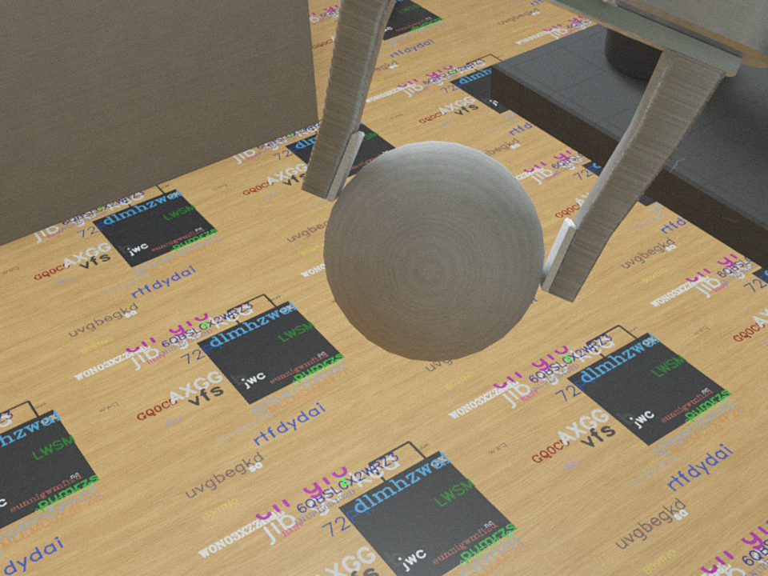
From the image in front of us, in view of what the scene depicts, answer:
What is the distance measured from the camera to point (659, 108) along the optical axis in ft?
1.024

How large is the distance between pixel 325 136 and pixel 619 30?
3.52 inches

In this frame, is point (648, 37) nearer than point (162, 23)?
Yes

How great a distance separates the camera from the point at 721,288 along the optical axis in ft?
5.694

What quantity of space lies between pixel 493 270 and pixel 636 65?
499mm

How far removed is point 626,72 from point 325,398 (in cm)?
90.4

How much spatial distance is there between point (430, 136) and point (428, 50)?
34.4 cm

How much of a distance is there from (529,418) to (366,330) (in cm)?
124.3

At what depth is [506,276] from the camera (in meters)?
0.310

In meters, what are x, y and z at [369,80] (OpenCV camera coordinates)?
(-0.004, -0.061, 0.326)

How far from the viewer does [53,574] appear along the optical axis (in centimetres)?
136.4

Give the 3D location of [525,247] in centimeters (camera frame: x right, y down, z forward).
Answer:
(4.0, -1.1, 31.4)

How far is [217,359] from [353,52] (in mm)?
1367

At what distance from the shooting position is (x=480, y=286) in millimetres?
306

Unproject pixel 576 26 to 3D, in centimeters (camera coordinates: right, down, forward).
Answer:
(42.4, -57.7, 243.7)

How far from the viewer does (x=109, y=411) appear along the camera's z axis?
1576 mm

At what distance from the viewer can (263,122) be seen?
207.6cm

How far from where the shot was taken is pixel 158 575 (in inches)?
53.42

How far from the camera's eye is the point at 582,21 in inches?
96.59

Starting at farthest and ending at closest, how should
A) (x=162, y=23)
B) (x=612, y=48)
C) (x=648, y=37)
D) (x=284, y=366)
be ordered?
(x=162, y=23) → (x=284, y=366) → (x=612, y=48) → (x=648, y=37)

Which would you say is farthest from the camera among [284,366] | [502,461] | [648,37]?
[284,366]

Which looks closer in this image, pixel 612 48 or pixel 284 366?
pixel 612 48

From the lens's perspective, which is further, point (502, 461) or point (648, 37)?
point (502, 461)
